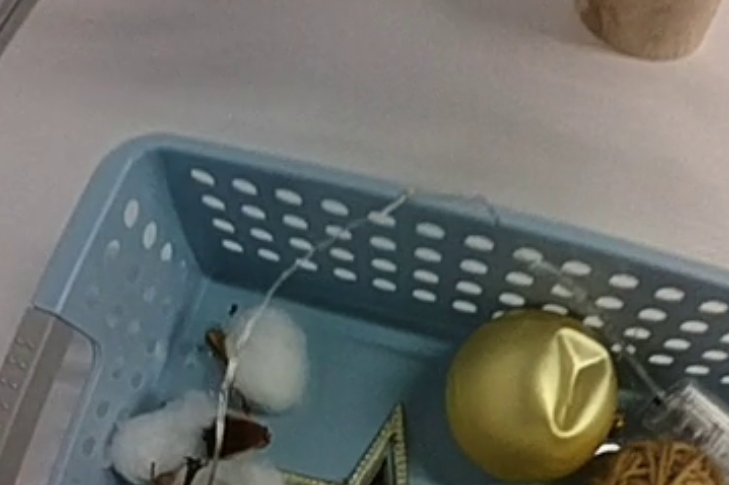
Moving sideways at a steady speed, the gold ball would exit the picture quickest by heading which way, right or left?
=> right
Would the cotton ornament be in the half of this photo touching the neighbouring image if the neighbour went on the left?
=> yes
If the picture were mirrored vertically, on which side of the gold ball would the cotton ornament show up, left or right?
=> left
